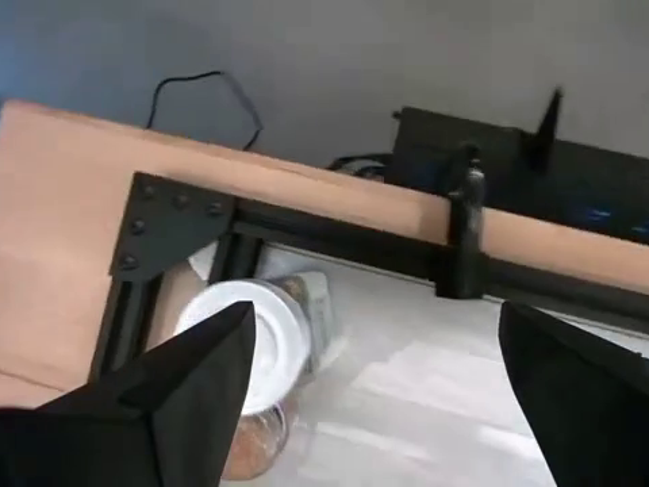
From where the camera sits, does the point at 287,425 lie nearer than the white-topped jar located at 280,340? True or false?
false

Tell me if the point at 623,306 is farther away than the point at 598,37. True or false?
false

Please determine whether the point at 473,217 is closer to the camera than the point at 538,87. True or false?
true

